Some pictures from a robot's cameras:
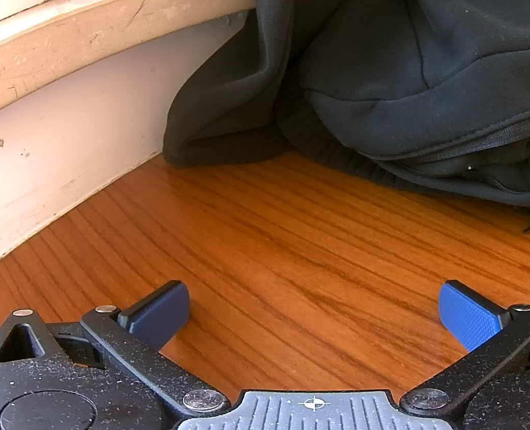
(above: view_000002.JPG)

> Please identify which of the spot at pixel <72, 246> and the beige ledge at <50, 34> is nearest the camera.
beige ledge at <50, 34>
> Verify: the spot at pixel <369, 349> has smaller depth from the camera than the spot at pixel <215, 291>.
yes
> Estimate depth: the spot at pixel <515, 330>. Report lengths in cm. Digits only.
7.3
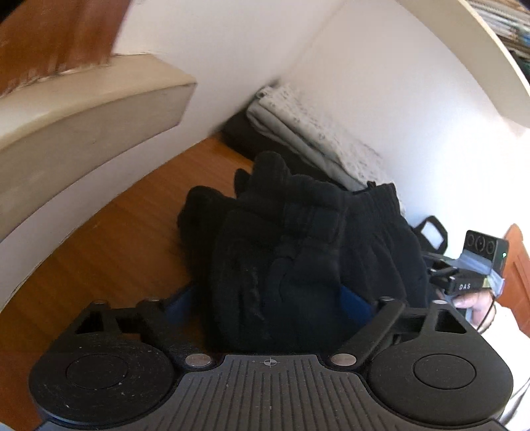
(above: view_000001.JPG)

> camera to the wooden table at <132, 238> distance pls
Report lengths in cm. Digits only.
15.5
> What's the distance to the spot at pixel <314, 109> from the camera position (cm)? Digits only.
41.1
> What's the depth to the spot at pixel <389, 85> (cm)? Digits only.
49.0
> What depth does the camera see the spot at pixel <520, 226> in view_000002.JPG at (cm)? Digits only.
17.0
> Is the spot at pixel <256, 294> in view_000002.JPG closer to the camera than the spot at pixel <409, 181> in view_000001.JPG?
yes
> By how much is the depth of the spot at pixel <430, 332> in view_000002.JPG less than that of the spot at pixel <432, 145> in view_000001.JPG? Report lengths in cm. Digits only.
41.0
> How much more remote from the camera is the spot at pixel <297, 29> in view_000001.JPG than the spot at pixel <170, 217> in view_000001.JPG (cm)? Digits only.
11.1
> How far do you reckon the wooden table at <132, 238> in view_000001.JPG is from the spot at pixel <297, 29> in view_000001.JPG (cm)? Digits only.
37.3
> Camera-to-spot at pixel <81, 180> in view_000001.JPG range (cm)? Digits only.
10.9
